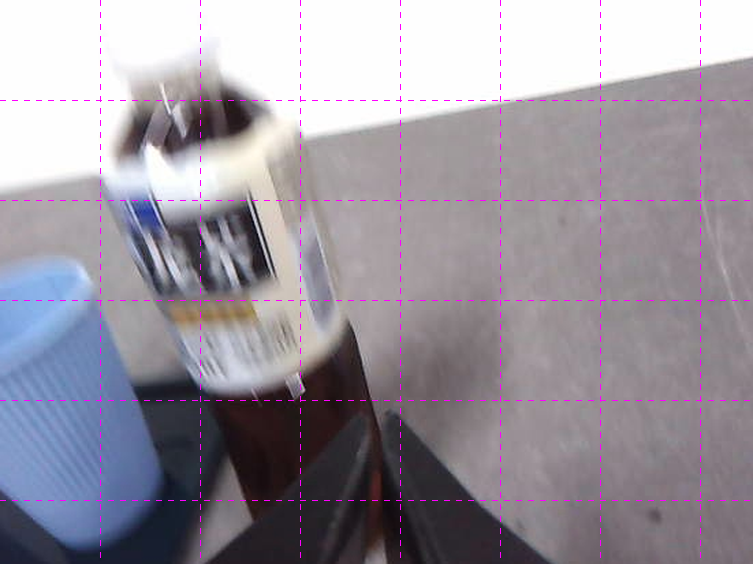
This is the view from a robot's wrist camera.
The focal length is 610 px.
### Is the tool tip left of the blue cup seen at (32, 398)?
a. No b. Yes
a

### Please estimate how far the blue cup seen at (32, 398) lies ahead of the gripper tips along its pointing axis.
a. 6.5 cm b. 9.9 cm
b

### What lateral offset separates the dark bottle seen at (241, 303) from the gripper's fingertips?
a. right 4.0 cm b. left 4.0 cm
b

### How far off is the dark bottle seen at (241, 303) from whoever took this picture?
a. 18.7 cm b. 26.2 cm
a

